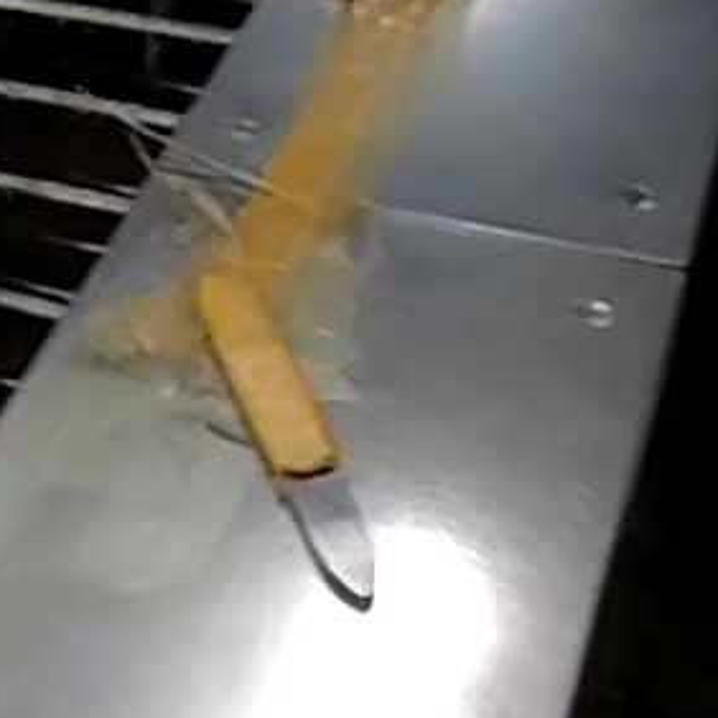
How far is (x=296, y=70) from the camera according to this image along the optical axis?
69.3 cm

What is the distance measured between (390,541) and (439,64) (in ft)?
0.942

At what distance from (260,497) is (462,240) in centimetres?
15.5

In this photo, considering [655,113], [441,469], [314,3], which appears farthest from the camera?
[314,3]

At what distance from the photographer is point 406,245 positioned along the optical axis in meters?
0.601

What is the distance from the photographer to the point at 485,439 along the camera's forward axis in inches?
20.74

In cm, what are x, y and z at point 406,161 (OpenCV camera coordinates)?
(2.1, -8.8, 64.4)

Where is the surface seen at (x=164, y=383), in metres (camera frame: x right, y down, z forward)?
(-0.076, 0.009, 0.551)

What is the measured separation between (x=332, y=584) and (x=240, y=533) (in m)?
0.041

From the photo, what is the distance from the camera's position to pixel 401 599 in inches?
18.98

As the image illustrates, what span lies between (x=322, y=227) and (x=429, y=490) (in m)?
0.148

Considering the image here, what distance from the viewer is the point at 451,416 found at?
0.535m

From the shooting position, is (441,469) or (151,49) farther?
(151,49)

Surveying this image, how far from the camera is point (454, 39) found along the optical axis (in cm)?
71.5

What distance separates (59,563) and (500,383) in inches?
7.08

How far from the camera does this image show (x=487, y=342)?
56.1 centimetres

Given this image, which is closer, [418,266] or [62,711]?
[62,711]

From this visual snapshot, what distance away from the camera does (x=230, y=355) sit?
1.795 feet

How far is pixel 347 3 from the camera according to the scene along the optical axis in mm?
710

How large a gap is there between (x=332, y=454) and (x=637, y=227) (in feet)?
0.583

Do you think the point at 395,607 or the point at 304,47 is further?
the point at 304,47

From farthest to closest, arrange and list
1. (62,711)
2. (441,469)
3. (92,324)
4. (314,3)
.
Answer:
(314,3) > (92,324) > (441,469) > (62,711)

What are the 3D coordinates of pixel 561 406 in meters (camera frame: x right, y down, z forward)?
(0.077, 0.018, 0.540)
